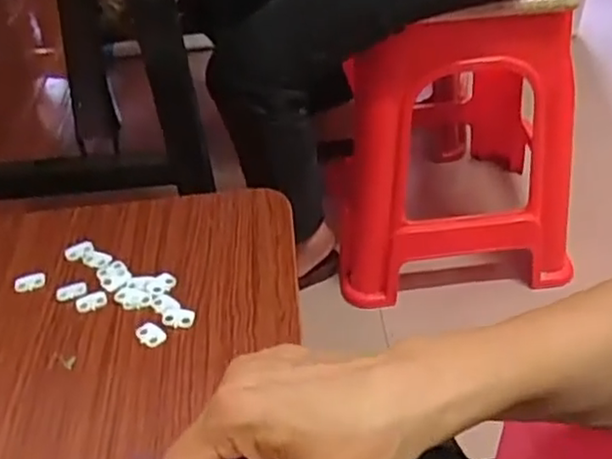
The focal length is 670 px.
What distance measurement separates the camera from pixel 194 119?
0.608m

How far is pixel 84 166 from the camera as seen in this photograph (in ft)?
1.997

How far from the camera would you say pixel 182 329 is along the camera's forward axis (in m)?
0.407

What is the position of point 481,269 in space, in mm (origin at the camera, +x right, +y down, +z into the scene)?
(304, 69, 1148)

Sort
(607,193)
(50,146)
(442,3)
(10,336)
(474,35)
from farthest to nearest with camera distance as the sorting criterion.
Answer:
(607,193)
(50,146)
(474,35)
(442,3)
(10,336)

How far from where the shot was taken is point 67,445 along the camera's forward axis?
1.163 feet

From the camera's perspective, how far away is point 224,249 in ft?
1.500

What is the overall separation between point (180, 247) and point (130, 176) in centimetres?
18.8

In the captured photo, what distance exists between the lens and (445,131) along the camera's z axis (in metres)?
1.346

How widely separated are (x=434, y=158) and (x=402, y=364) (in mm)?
1130

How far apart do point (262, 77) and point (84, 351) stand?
562 mm

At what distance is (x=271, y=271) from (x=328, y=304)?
25.93 inches

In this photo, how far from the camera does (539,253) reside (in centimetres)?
107.0

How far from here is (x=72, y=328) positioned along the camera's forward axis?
16.43 inches

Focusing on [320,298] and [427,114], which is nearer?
[320,298]

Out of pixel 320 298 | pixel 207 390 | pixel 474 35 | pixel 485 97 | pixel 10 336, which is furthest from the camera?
pixel 485 97

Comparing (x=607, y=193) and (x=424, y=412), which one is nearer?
(x=424, y=412)

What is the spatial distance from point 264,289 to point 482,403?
177mm

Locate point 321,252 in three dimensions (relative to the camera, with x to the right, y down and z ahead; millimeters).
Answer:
(26, 39, 1140)

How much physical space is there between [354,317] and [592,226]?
1137mm

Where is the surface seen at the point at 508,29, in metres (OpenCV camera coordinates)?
(0.271, -0.268, 0.892)

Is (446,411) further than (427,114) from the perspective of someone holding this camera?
No

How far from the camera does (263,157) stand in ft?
3.337
